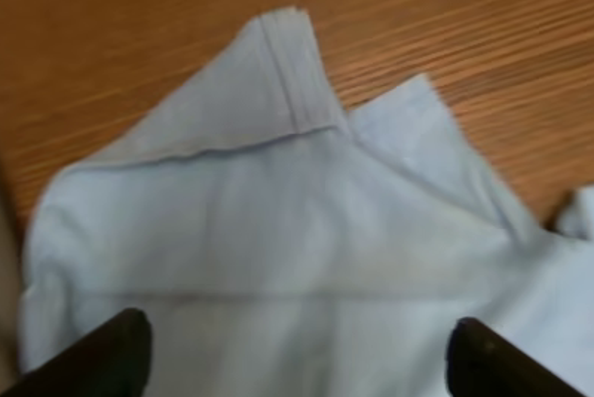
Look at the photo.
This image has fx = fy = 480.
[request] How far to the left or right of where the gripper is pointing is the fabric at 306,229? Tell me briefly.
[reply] For the fabric at 306,229: 2mm to the right.
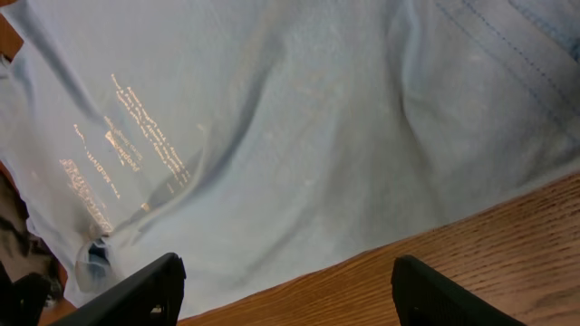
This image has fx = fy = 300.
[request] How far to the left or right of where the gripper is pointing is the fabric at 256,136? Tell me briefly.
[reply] For the fabric at 256,136: 21mm to the left.
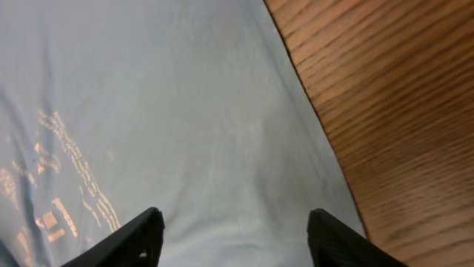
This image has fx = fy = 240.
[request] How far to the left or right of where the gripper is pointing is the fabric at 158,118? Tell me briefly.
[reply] For the fabric at 158,118: 68mm to the left.
